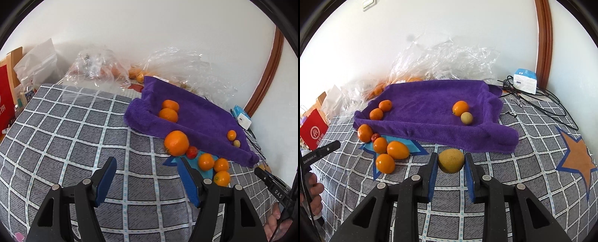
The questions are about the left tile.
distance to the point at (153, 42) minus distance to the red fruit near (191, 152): 16 cm.
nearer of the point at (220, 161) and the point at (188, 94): The point at (220, 161).
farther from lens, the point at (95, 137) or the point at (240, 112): The point at (240, 112).
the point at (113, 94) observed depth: 25 cm.
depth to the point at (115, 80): 26 cm.
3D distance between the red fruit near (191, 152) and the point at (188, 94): 23 cm.
